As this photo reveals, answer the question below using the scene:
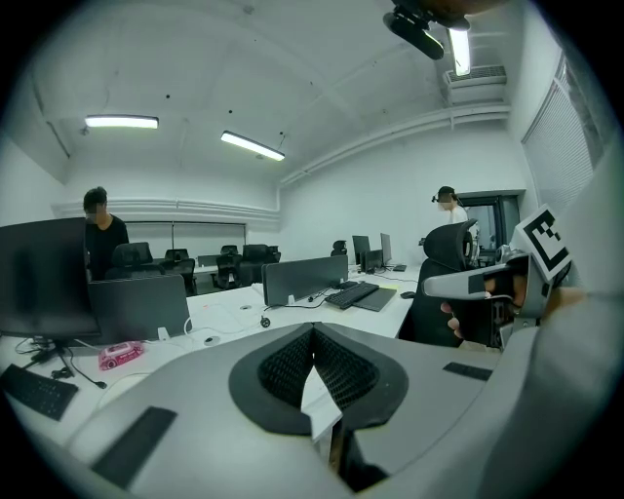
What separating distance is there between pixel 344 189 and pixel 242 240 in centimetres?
281.4

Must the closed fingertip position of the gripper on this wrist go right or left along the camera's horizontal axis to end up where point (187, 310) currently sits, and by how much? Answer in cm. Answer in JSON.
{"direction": "left", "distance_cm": 50.3}

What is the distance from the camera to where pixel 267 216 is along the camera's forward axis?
149.28 inches

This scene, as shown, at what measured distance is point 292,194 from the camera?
377.0cm

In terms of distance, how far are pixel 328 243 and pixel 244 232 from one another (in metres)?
2.265

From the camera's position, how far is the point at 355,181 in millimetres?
2583

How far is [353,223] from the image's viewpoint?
2.640 metres

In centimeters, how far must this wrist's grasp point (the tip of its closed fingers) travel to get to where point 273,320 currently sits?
62.8

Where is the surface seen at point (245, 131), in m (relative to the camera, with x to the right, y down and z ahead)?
(-1.255, -2.288, 2.196)

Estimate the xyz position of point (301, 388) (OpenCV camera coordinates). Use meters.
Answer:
(-0.007, 0.099, 0.083)

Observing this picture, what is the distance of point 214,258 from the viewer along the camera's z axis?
9.459ft

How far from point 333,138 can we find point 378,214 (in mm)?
1888

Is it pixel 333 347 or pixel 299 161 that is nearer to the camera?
pixel 333 347

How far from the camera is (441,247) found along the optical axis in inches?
18.87

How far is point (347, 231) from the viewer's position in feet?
8.961

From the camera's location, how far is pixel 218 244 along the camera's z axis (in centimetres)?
324.8

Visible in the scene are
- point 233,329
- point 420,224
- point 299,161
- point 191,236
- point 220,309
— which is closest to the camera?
point 233,329

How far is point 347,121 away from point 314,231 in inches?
91.79

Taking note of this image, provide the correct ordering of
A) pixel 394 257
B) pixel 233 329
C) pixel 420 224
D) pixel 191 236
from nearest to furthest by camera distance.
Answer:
pixel 233 329 < pixel 420 224 < pixel 394 257 < pixel 191 236

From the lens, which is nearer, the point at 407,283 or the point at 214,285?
the point at 407,283

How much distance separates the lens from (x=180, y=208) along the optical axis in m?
2.247

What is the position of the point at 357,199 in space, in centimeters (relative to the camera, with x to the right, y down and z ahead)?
(84.8, -96.5, 257.2)

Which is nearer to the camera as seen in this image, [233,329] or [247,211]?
[233,329]

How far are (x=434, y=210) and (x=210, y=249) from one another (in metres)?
4.448

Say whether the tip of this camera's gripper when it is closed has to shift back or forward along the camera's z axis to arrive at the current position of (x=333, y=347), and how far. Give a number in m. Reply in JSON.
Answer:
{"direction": "back", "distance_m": 0.030}

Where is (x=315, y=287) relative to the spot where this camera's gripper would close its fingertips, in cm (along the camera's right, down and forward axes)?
(1.9, 19.8, 88.1)

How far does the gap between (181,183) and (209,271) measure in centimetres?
181.3
